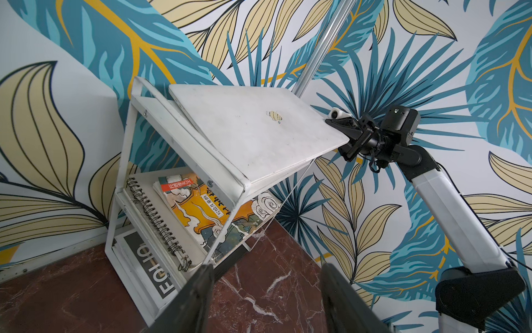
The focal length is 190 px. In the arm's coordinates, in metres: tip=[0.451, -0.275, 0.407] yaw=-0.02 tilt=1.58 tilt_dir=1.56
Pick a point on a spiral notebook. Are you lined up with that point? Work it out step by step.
Spiral notebook: pixel (161, 219)
Spot straight below the gripper: below the image
Error right in the image ≈ -0.091 m
Error up in the image ≈ 0.167 m
Image right, in the arm's axes = (cos(yaw), sin(yaw)) = (cos(-0.02), sin(-0.02)) = (1.000, -0.020)
Image up, in the arm's axes = (-sin(yaw), cos(yaw)) = (0.020, 1.000)
Move = error right × image right + error up × image up = -0.091 × (1.000, -0.020) + 0.167 × (0.020, 1.000) = (-0.088, 0.169) m
Target = tip + move = (0.451, -0.275) + (-0.088, 0.169) = (0.363, -0.106) m
Distance to move = √((-0.088)² + 0.169²) = 0.191 m
Lined up (within 0.02 m)? 0.191 ≥ 0.02, so no
